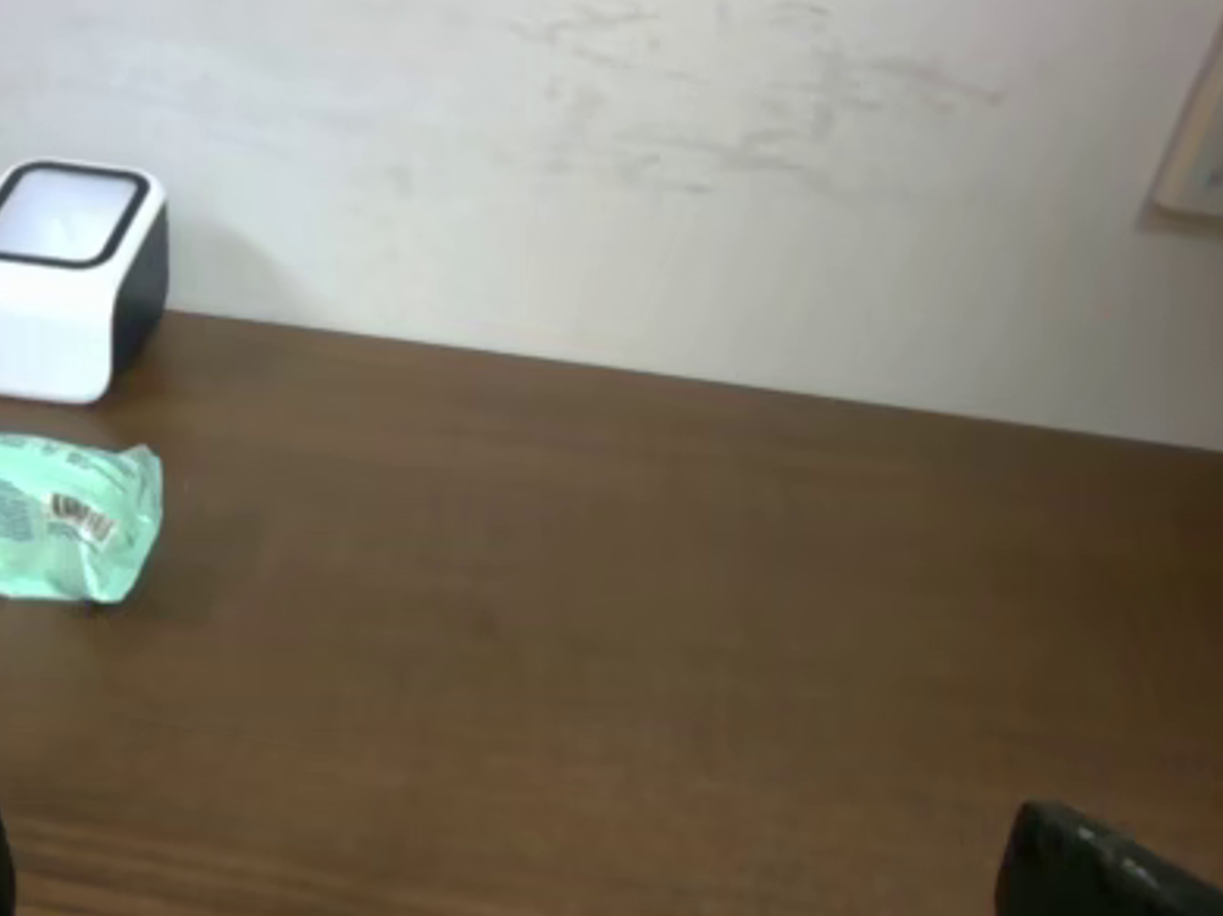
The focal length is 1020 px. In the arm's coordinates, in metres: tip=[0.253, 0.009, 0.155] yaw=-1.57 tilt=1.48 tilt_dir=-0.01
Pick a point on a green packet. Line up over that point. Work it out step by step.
Green packet: at (4, 514)
Spot straight below the gripper: below the picture
Gap right in the picture: about -0.163 m
Gap up in the picture: about 0.233 m
Picture right, in the arm's axes = (cos(yaw), sin(yaw)) = (cos(-1.57), sin(-1.57)) = (0.001, -1.000)
Picture up, in the arm's axes = (-sin(yaw), cos(yaw)) = (1.000, 0.001)
Move = gap right * picture right + gap up * picture up = -0.163 * (0.001, -1.000) + 0.233 * (1.000, 0.001) = (0.233, 0.163) m
New position = tip + move = (0.253, 0.009) + (0.233, 0.163) = (0.486, 0.172) m
Length of the move = sqrt(0.233^2 + 0.163^2) = 0.284 m
Already lined up (within 0.02 m)? 0.284 >= 0.02, so no
